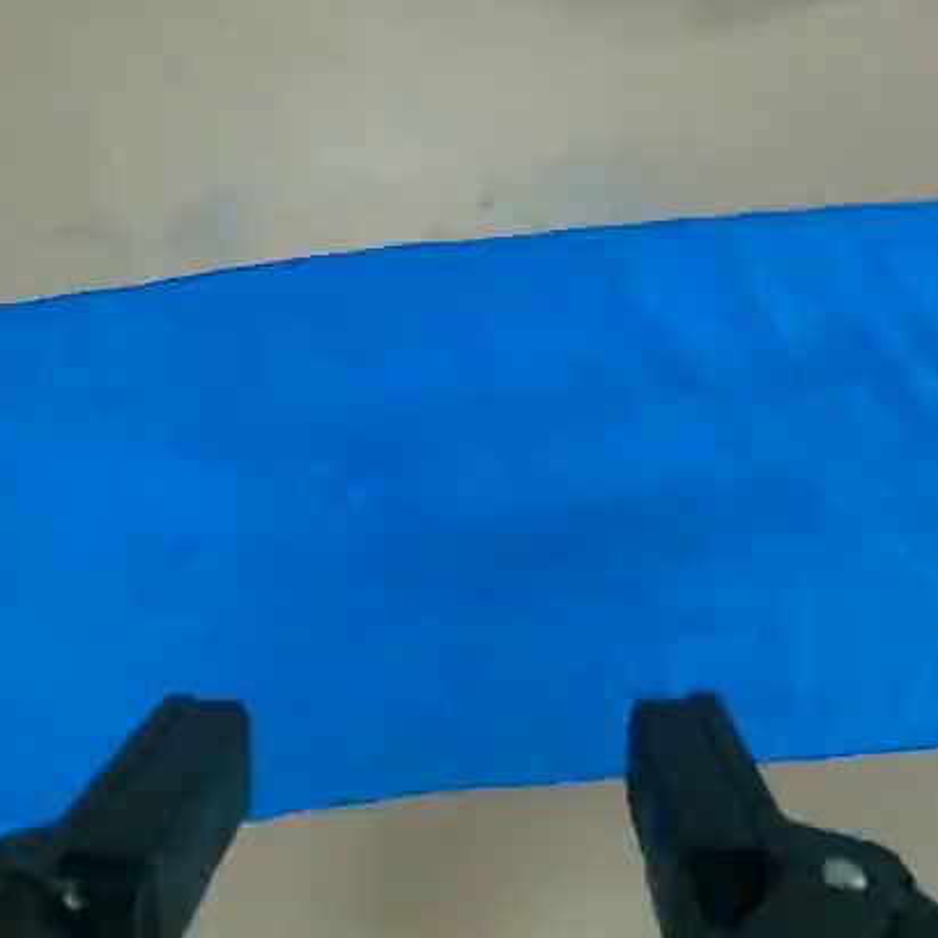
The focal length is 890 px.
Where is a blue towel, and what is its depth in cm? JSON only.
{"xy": [440, 502], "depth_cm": 53.4}
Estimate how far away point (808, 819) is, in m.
0.579
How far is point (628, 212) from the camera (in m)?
0.508
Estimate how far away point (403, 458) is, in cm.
52.8
